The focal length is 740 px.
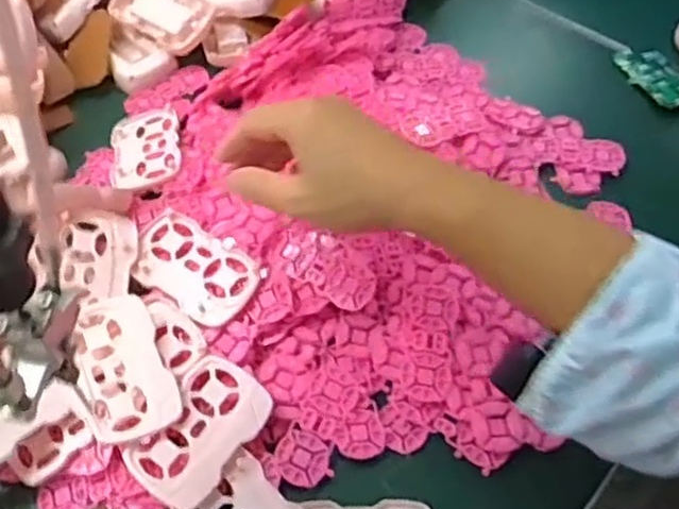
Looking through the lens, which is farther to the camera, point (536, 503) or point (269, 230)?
point (269, 230)

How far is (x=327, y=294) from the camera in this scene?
48.1 cm

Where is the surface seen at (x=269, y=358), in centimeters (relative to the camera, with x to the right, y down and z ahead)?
(-4.6, 6.6, 46.7)

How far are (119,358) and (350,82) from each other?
0.283 meters

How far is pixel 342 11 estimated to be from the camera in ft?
2.167

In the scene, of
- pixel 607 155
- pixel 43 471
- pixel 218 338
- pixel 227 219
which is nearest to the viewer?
pixel 43 471

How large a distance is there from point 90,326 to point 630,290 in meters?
0.295

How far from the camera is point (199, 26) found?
2.035 feet

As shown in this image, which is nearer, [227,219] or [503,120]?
[227,219]

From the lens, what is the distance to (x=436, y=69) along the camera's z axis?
0.640 m

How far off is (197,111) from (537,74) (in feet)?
1.054

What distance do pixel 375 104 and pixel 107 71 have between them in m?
0.228

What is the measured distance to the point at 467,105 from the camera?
0.601 meters

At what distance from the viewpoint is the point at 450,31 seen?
743mm

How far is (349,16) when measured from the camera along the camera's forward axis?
66.3 cm

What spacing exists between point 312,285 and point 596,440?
0.190m

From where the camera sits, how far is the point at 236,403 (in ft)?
1.435

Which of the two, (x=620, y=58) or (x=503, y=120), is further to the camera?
(x=620, y=58)

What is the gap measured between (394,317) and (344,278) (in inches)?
1.65

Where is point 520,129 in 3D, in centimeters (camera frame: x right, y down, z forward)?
(13.7, -9.7, 60.1)

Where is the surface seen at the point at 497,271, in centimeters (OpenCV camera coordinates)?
(7.6, 0.9, 37.9)

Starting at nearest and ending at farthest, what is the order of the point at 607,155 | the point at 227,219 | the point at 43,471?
the point at 43,471, the point at 227,219, the point at 607,155

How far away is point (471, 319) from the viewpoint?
1.632 feet
